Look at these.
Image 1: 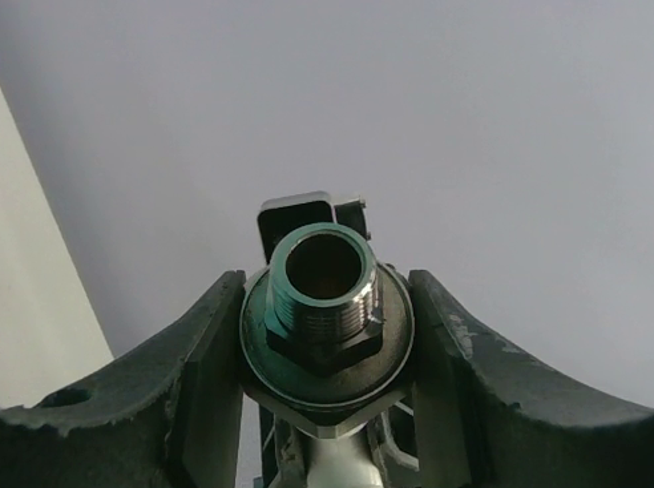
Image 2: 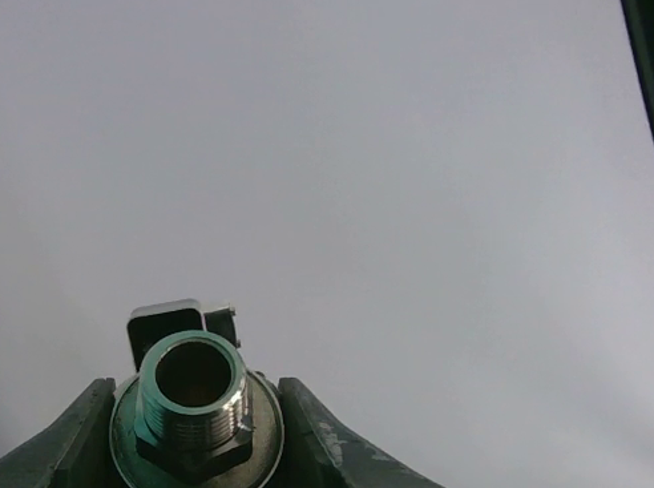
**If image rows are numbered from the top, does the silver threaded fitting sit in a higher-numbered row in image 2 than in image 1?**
yes

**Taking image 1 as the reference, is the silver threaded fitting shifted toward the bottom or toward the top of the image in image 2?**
toward the bottom

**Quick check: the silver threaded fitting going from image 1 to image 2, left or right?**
left

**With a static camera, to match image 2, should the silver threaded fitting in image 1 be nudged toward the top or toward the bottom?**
toward the bottom

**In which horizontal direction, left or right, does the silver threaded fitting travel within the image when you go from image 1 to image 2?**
left

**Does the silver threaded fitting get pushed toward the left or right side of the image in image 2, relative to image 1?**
left

